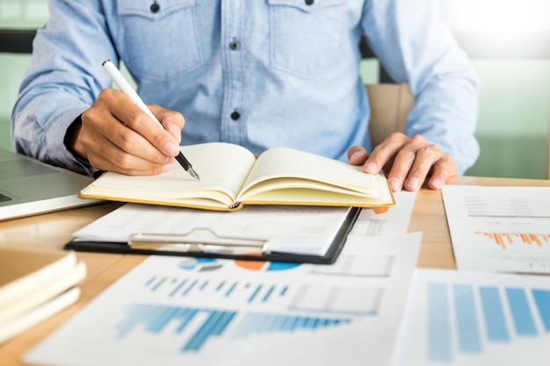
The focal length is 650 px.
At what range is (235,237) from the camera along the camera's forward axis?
0.69 metres

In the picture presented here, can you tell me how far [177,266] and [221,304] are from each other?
0.11m

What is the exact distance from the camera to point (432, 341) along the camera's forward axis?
1.57ft

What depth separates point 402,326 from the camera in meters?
0.50

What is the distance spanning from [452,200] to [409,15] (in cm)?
69

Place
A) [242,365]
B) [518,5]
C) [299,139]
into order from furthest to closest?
[518,5] > [299,139] > [242,365]

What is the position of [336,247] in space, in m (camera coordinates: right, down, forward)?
(0.06, 0.07, 0.68)

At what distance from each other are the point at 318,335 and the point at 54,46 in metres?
1.08

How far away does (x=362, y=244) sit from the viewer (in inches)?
27.7

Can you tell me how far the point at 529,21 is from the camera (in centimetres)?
217

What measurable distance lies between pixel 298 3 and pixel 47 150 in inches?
25.3

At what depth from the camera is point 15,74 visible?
8.96ft

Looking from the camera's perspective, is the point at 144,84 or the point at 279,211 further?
the point at 144,84

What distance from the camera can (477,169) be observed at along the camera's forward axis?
2.35 metres

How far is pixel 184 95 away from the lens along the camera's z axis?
1.46 metres

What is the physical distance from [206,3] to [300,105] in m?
0.30

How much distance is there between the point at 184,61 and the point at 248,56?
0.14 m

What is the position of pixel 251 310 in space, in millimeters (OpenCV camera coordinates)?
(-19, 105, 535)

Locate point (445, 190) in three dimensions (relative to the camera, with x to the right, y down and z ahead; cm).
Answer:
(25, 1, 97)

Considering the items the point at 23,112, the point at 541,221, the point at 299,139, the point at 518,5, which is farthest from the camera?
the point at 518,5

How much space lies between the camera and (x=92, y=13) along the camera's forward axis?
1.41 metres

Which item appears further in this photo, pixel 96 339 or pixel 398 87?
pixel 398 87
